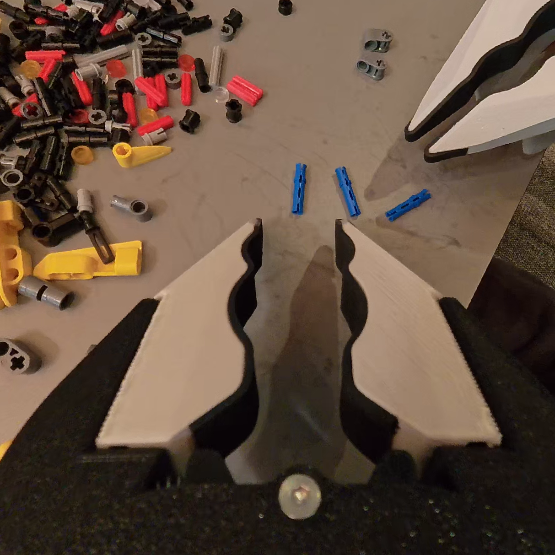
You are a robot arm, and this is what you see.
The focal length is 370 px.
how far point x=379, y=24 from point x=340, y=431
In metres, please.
~0.214 metres
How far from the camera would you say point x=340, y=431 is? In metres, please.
~0.145 metres
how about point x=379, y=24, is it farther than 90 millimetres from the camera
yes
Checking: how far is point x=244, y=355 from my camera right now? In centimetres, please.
~8.0 centimetres
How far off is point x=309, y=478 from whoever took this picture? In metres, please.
~0.058 metres
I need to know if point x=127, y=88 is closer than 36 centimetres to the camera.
yes
